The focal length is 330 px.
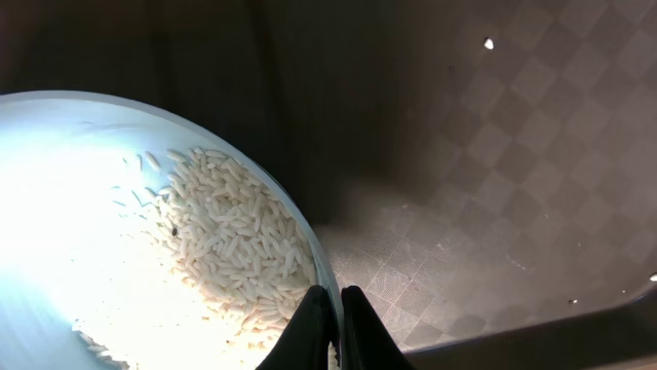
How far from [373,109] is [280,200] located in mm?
43

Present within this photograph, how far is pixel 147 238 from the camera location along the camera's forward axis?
115mm

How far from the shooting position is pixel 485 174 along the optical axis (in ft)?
0.388

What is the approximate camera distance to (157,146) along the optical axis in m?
0.107

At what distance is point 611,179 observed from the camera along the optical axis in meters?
0.119

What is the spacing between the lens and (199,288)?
0.383ft

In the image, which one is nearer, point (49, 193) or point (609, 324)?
point (49, 193)

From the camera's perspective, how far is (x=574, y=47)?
0.357 ft

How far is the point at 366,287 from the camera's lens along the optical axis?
127mm

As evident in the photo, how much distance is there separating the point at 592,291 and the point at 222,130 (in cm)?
15.3

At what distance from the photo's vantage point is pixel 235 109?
4.38 inches

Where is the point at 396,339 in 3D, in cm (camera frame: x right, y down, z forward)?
(2.6, 6.2, 13.3)

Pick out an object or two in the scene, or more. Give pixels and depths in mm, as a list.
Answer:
- pale bowl (93, 185): 110 mm

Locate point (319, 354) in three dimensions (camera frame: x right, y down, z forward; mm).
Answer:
(-2, 33, 65)

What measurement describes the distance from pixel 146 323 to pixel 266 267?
0.052 meters

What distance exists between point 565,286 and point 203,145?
0.144m

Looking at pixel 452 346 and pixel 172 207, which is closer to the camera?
pixel 172 207
